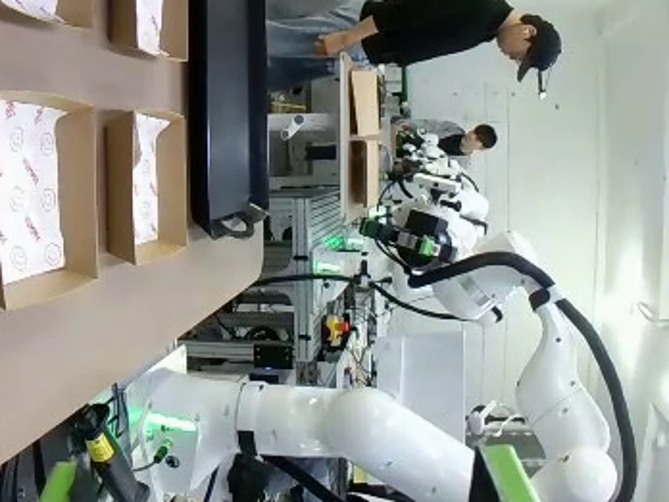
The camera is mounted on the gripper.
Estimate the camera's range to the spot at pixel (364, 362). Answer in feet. ~9.4 feet.
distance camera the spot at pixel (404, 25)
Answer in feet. ~8.3 feet.
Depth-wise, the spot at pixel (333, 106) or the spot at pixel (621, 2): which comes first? The spot at pixel (333, 106).
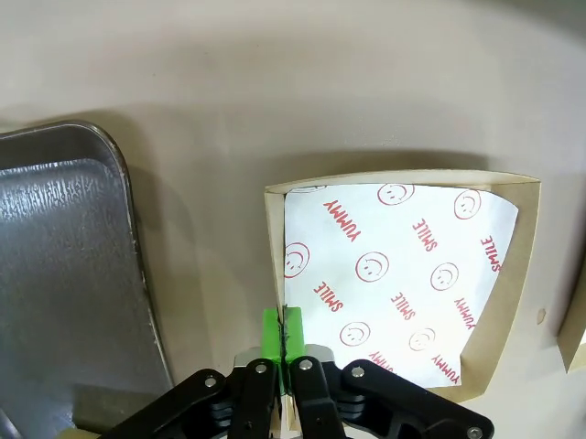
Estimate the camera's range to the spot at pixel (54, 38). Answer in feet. ~0.4 feet.
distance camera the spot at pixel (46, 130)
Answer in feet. ~0.4 feet.
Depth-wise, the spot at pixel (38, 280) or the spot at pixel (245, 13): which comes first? The spot at pixel (245, 13).
